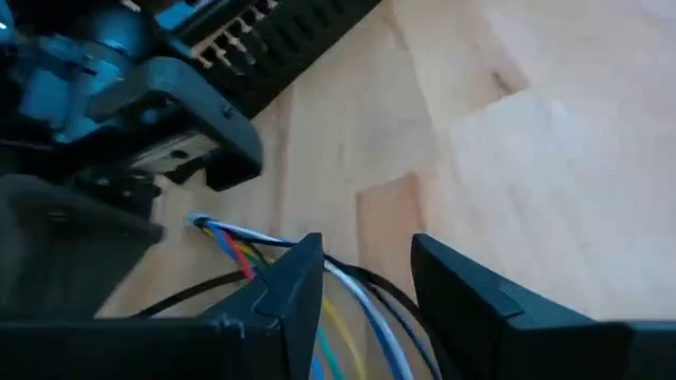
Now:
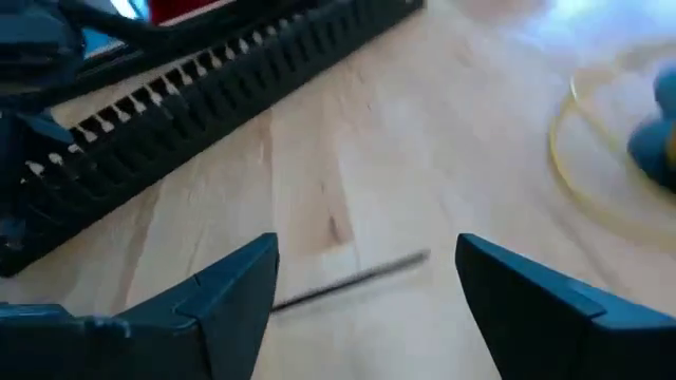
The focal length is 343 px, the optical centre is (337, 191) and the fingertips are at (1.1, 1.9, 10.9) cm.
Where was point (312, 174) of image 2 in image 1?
[462, 41]
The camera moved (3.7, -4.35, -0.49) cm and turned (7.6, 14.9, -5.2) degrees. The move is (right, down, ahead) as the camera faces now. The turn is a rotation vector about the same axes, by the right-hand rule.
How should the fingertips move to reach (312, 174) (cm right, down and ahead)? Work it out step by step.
In image 1: (462, 41)
Lens distortion: small
Corrected for the turn = (462, 41) rotated by (-7.6, -14.9, 5.2) degrees = (374, 106)
Parallax in y = 106 - 174 = -68 px
Pixels from centre = 106 - 191 = -85 px
Depth = (focal length * move down - pixels from centre * move ahead) / parallax = (343 * (-4.35) - (-85) * (-0.49)) / (-68) = (-1492.05 - 41.65) / (-68) = -1533.7 / (-68) = 22.6 cm
Right of the camera = (x - centre x) * depth / focal length = (312 - 337) * 22.6 / 343 = -1.6 cm
Down from the camera = (y - centre y) * depth / focal length = (174 - 191) * 22.6 / 343 = -1.1 cm
Offset = (right, down, depth) - fingertips = (-1.6, -1.1, 22.6) - (1.1, 1.9, 10.9) = (-2.7, -3.0, 11.7) cm
Between the fingers? no
